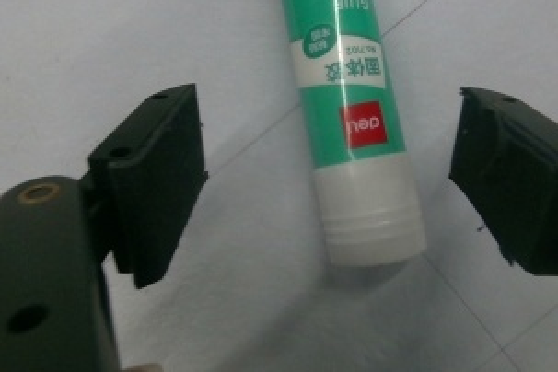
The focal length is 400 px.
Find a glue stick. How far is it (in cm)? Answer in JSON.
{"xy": [363, 175], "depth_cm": 9.6}
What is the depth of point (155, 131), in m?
0.08
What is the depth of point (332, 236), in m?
0.10
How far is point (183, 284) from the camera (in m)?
0.12
